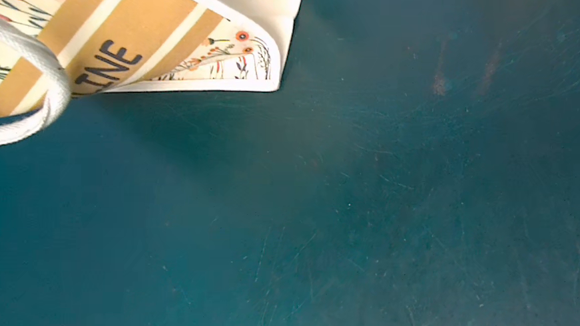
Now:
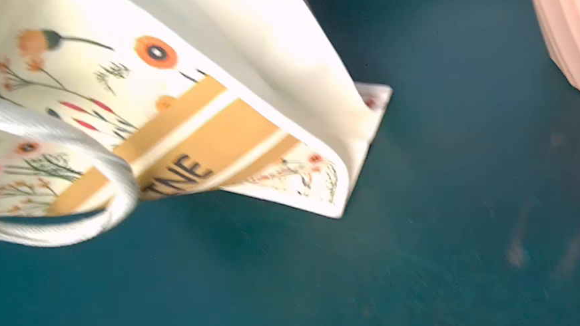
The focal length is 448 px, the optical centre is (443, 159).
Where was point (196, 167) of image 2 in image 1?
[124, 52]
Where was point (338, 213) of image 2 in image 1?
[275, 86]
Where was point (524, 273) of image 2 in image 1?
[447, 98]
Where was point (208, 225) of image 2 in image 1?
[159, 124]
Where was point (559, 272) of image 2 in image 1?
[478, 90]
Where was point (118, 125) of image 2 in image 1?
[32, 13]
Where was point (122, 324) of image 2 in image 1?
[100, 226]
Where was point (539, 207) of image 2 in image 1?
[455, 40]
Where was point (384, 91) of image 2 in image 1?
out of view
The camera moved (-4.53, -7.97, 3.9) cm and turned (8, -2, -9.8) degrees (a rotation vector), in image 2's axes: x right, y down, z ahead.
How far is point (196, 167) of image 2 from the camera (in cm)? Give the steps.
In image 1: (124, 52)
Lens distortion: small, but non-square pixels can throw off triangulation
Depth: about 37.0 cm
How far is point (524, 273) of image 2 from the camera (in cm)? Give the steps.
In image 1: (447, 98)
Lens distortion: small, but non-square pixels can throw off triangulation
Depth: about 37.0 cm
